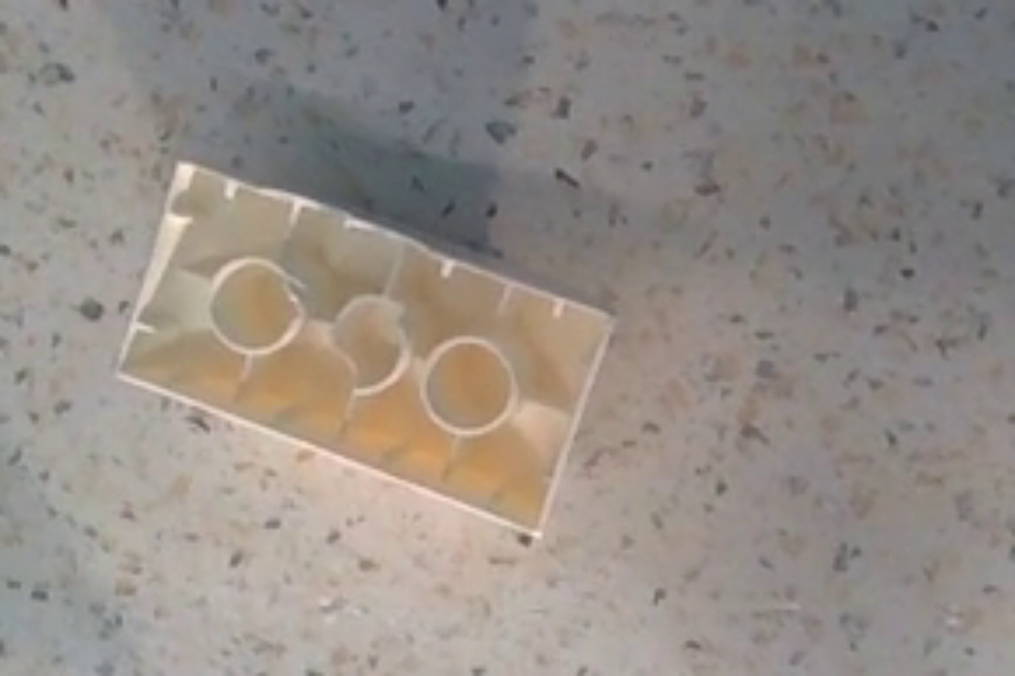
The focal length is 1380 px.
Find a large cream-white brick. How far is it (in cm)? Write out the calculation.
Pixel: (365, 355)
Endpoints: (150, 262), (576, 430)
Size in the image = √((576 - 150)² + (430 - 262)²) = 458 px
Physical size ≈ 6.4 cm
Distance from the camera = focal length × physical size / size in the image = 1380 × 6.4 / 458 = 19.3 cm
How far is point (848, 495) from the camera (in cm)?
20.2
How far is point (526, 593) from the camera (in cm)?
20.9
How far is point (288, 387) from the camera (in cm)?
18.7
